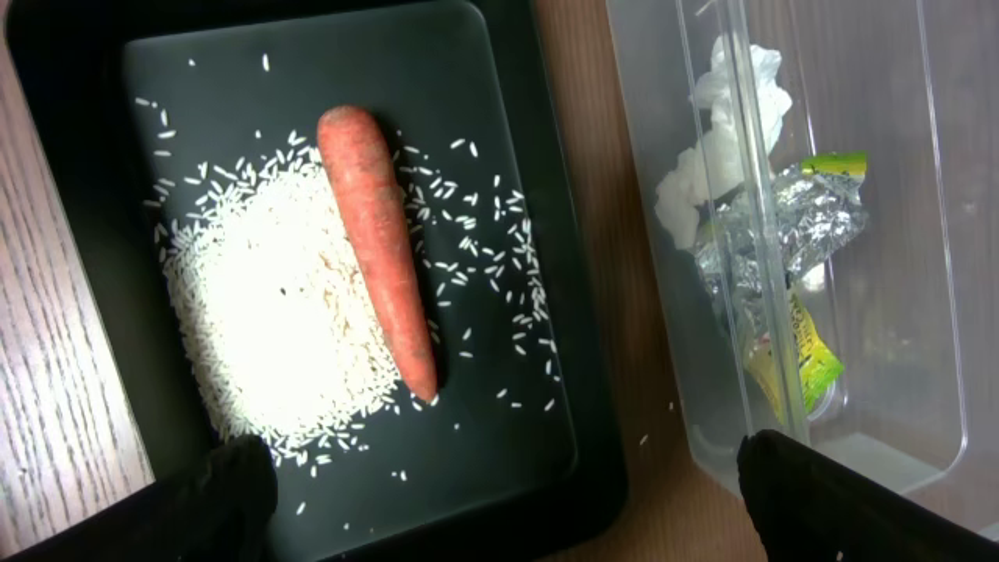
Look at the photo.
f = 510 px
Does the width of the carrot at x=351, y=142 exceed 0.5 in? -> yes
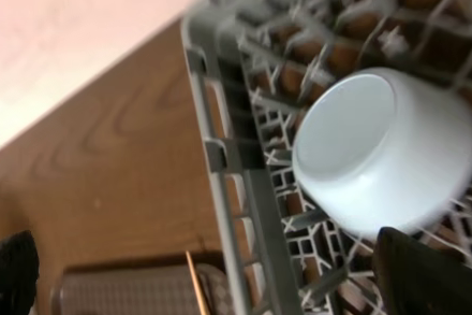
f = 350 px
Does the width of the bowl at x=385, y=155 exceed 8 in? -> no
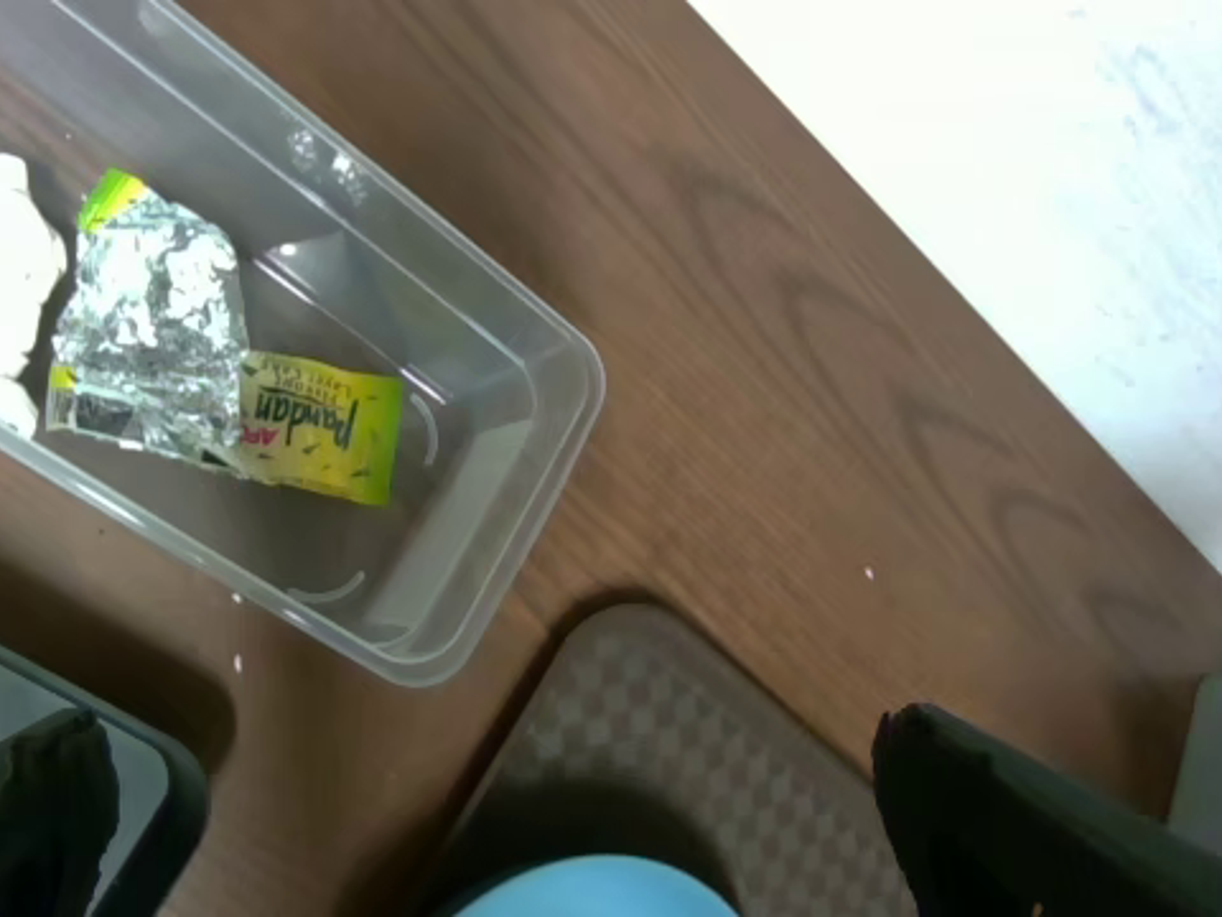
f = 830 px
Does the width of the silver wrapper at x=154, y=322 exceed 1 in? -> yes
